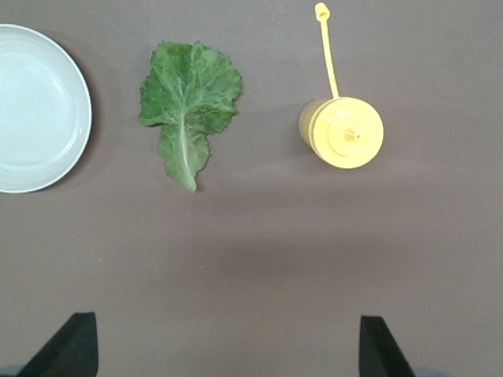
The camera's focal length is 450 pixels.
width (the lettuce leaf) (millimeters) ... 110
